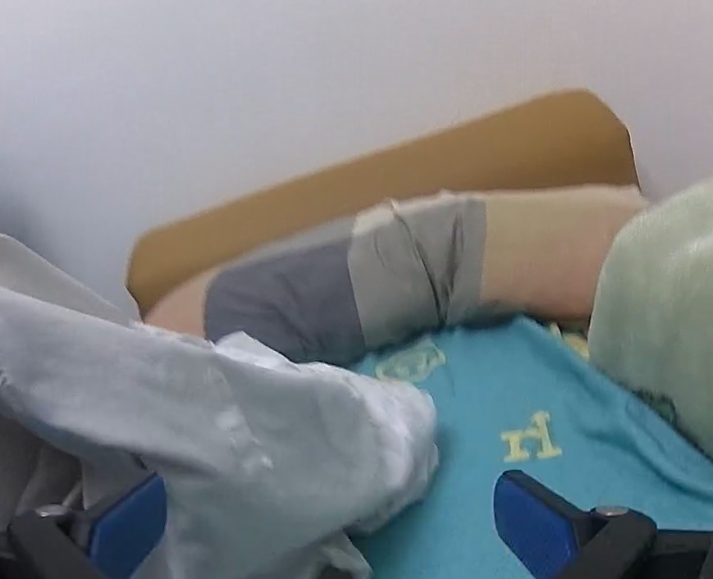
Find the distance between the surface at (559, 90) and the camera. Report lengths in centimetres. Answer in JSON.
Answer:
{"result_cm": 96.5}
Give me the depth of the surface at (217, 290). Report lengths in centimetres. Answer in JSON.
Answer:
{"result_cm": 66.0}
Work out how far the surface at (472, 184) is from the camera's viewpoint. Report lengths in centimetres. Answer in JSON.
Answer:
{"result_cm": 88.9}
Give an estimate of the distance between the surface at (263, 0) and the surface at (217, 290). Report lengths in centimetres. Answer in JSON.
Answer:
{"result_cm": 57.6}
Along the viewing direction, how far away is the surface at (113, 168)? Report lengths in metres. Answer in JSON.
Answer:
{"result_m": 1.037}
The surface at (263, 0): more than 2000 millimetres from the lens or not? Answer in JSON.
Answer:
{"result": false}
